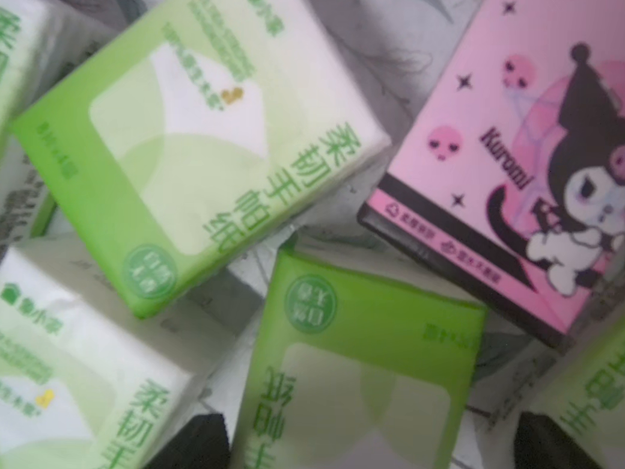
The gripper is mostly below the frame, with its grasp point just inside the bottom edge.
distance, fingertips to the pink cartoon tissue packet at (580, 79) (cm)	8.9
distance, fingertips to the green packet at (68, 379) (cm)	7.3
